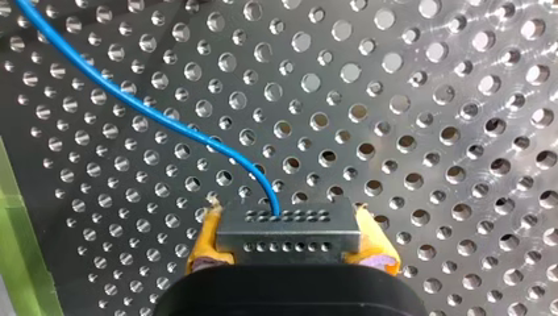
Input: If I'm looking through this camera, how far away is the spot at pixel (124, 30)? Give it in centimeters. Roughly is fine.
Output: About 21 cm.
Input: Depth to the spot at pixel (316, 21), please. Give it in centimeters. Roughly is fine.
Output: About 19 cm.
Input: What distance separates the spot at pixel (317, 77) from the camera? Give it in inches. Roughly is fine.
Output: About 8 in.
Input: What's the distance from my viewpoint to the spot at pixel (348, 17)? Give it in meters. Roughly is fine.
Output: About 0.19 m.
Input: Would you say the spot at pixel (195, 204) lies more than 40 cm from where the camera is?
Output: No.
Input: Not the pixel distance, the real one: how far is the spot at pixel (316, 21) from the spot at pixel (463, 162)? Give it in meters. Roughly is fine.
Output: About 0.10 m.
